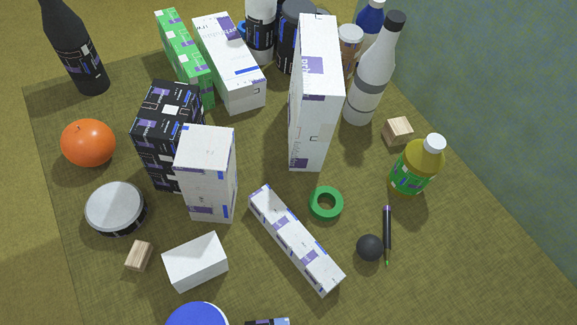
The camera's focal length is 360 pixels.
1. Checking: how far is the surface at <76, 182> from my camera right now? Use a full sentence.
The estimated depth of the surface at <76, 182> from the camera is 0.598 metres.
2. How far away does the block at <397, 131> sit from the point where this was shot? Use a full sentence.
From the lens, the block at <397, 131> is about 0.668 metres away.
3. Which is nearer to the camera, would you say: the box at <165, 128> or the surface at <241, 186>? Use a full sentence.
Comparing how far the box at <165, 128> and the surface at <241, 186> are from the camera, the nearer is the box at <165, 128>.
